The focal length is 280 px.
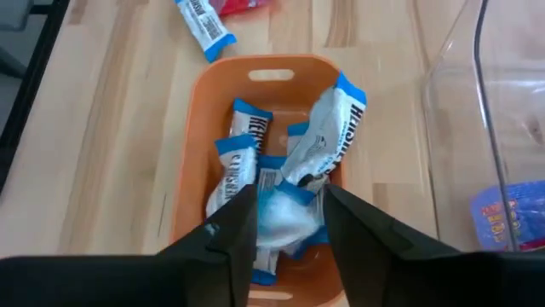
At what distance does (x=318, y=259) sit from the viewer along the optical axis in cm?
19.2

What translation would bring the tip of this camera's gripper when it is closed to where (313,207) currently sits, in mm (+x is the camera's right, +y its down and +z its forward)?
(19, 20, 82)

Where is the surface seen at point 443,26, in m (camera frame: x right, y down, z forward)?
(0.159, -0.115, 0.253)

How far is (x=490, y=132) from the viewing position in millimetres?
210

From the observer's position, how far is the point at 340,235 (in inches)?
3.50

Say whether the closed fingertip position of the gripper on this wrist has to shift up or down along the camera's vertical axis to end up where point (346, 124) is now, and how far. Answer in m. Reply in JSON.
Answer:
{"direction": "up", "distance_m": 0.035}

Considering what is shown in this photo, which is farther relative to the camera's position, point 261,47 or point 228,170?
point 261,47

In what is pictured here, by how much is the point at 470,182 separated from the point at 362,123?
91 mm

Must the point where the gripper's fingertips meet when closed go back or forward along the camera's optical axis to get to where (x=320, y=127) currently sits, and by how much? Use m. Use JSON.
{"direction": "forward", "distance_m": 0.070}

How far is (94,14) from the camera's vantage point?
302mm

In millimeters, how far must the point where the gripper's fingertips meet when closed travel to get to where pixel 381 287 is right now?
48

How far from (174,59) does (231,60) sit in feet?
0.352

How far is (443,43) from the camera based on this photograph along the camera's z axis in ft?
0.812

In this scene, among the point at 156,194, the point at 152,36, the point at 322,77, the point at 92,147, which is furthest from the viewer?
the point at 152,36

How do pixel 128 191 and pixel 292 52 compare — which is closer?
pixel 128 191

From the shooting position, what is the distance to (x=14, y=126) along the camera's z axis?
0.262 meters

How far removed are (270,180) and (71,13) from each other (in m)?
0.303

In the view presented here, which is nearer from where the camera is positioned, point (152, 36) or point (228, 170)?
point (228, 170)

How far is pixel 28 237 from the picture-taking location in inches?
8.86

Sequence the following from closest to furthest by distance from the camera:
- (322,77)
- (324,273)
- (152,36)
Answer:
(324,273)
(322,77)
(152,36)

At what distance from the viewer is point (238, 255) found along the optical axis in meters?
0.065

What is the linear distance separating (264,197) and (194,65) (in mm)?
155

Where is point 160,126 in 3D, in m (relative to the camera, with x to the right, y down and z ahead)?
(-0.099, -0.023, 0.247)

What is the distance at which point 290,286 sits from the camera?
167 mm

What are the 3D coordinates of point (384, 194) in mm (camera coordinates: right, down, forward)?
(86, 32, 210)

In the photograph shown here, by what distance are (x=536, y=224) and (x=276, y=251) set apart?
0.168 metres

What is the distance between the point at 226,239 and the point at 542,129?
0.887ft
